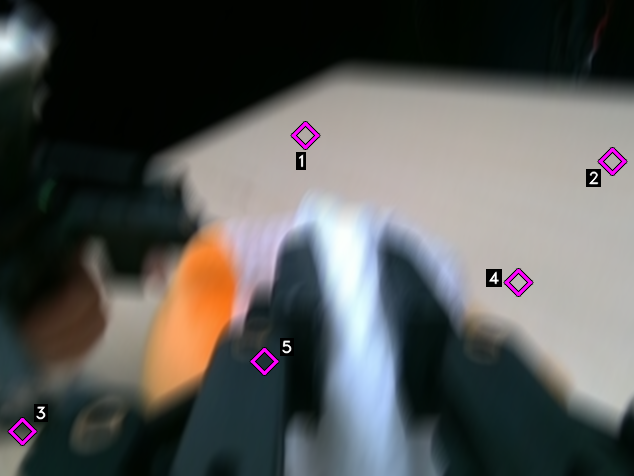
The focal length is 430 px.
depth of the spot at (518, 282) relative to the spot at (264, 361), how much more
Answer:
approximately 209 millimeters
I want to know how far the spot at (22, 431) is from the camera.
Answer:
approximately 121 millimeters
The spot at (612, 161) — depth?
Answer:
approximately 358 millimeters
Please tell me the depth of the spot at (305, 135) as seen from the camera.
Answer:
approximately 525 millimeters
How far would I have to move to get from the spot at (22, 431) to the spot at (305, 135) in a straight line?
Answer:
approximately 449 millimeters
